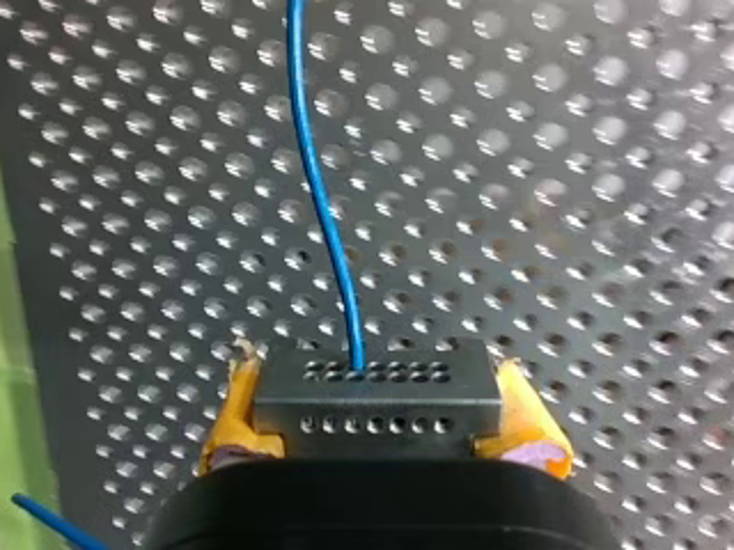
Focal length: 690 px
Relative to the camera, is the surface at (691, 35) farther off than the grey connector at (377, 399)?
Yes
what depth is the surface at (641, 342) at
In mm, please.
Roughly 262 millimeters.
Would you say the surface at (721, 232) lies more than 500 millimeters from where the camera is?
No
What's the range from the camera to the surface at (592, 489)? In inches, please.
The camera is 11.1 inches from the surface at (592, 489).
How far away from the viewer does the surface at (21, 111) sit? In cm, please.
About 29.4 centimeters from the camera.
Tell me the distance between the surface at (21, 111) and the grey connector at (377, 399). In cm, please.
About 24.9 centimeters.
